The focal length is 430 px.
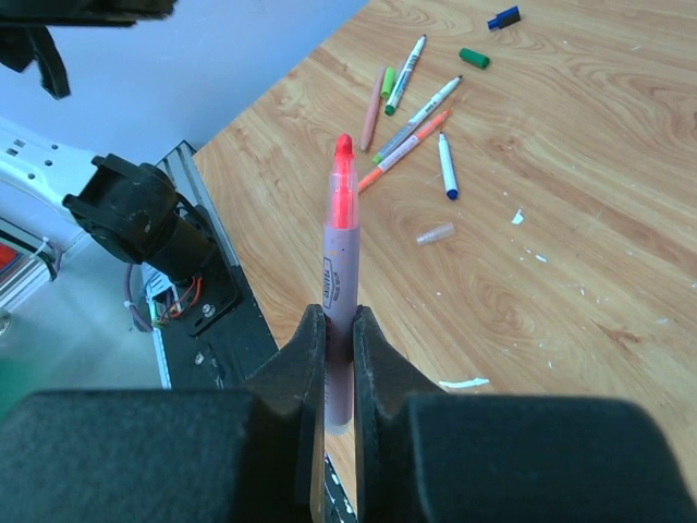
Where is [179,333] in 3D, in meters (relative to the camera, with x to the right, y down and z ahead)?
(-0.179, 0.081, 0.455)

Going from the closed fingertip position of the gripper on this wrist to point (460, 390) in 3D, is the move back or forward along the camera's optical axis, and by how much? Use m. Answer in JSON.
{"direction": "forward", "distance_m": 0.137}

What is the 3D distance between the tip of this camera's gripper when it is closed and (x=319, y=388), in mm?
67

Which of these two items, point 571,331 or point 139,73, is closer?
point 571,331

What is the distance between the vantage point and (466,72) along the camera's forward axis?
1.490ft

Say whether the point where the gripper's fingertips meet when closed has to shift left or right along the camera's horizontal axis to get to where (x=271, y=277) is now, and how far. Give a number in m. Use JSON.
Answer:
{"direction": "left", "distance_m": 0.069}

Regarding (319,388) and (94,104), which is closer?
(319,388)

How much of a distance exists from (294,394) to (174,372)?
0.399 metres

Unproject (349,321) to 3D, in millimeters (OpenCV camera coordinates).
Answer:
(1, 20, 132)

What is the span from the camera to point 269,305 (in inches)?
16.40

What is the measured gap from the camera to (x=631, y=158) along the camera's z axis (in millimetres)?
312

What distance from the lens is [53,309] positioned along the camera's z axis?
2.076ft

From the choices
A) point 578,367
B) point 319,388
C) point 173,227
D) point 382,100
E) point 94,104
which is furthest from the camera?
point 94,104

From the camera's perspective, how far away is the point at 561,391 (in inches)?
10.09

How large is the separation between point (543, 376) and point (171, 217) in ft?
1.218

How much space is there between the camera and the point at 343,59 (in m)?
0.599

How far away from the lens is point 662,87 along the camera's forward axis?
13.02 inches

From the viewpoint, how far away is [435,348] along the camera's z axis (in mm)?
311

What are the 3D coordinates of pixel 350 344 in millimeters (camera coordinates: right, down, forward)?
(1, 27, 132)

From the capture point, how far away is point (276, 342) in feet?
1.274

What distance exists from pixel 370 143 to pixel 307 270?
0.541ft

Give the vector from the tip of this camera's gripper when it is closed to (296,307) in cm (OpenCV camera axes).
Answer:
(-3.9, 2.6, 24.9)

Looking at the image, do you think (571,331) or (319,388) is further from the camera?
(571,331)

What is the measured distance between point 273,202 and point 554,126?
304mm

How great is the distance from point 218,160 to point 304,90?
16.2 centimetres

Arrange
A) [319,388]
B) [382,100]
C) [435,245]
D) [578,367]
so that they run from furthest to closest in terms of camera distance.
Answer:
[382,100]
[435,245]
[578,367]
[319,388]

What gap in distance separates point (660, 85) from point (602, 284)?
7.20 inches
